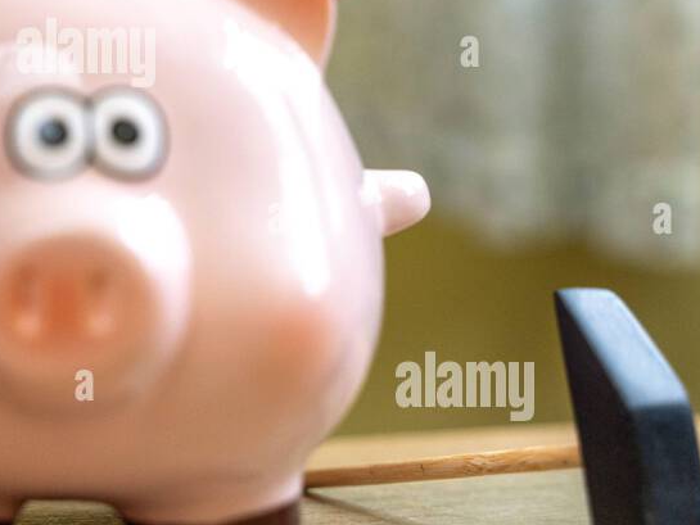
The range from the camera to the hammer is 38.1cm.
Looking through the camera, the piggy bank @ 64,244 is about 33.7cm away.
The straight-line distance between the piggy bank @ 64,244 and the hammer @ 610,438 is 10.4cm.
